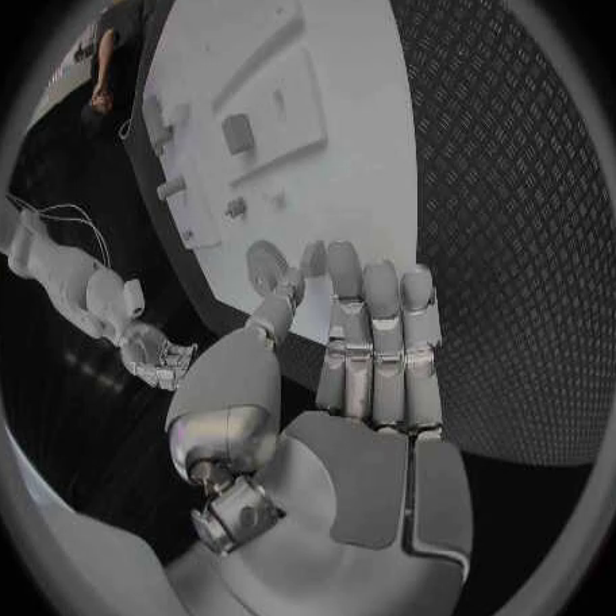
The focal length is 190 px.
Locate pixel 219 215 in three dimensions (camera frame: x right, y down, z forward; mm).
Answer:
(-109, -91, 201)

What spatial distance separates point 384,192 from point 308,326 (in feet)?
0.48

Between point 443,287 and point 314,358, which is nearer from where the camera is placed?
point 443,287

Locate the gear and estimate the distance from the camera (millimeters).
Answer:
[265, 266], 180 millimeters

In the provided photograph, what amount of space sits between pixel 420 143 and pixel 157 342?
456 mm

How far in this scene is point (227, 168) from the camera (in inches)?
5.81

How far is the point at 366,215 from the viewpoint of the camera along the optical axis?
0.11m

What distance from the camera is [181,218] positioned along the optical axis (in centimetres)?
25.0

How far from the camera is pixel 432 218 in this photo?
90 mm

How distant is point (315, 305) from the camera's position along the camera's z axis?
0.620ft

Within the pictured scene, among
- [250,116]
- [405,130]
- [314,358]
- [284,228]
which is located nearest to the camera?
[405,130]

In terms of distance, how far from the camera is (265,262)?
0.18 metres

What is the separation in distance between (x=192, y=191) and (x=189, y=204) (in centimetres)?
2.5

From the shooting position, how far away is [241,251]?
217 mm

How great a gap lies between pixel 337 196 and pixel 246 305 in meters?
0.23

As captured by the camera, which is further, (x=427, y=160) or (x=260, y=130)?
(x=260, y=130)

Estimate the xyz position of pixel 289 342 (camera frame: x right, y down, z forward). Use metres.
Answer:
(-0.027, 0.041, 0.271)

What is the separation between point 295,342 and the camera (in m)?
0.26
